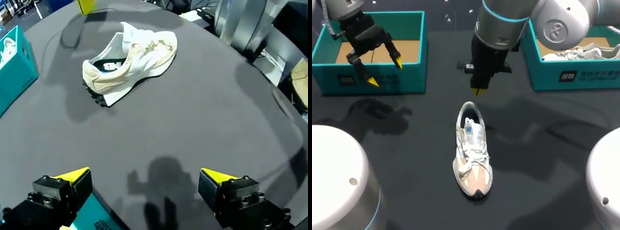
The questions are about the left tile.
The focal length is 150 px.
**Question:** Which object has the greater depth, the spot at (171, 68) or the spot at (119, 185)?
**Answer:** spot at (171, 68)

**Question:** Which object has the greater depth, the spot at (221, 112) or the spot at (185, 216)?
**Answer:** spot at (221, 112)

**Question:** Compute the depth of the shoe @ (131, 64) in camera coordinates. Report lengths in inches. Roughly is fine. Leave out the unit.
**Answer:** 12

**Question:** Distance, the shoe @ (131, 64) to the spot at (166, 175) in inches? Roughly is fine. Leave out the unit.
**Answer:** 10

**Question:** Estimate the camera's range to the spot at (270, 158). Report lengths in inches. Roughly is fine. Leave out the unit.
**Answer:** 12

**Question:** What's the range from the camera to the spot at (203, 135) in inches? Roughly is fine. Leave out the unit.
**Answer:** 13

